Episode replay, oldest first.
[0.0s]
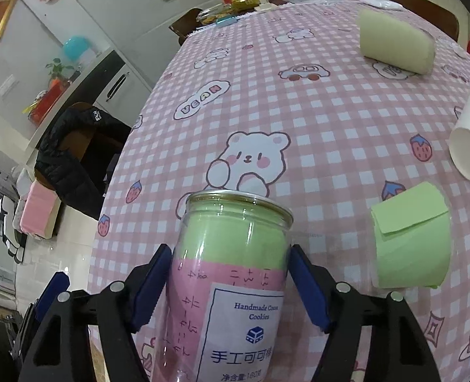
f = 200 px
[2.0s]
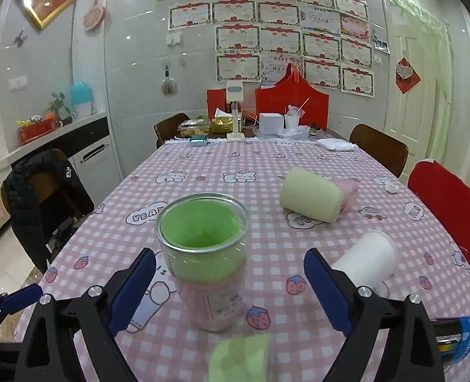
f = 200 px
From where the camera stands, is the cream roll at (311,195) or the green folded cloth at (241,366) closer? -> the green folded cloth
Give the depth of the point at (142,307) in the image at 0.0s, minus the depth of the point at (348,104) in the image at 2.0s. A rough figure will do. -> -106 centimetres
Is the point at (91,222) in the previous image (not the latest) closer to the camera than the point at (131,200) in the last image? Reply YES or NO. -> NO
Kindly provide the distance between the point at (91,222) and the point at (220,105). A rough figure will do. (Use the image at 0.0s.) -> roughly 177 centimetres
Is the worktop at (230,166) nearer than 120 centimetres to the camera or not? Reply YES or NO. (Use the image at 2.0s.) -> YES
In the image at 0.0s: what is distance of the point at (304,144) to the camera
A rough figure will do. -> roughly 17 centimetres
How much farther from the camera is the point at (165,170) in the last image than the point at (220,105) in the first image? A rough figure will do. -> 29 centimetres
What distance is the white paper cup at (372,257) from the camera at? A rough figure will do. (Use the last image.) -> roughly 18 centimetres
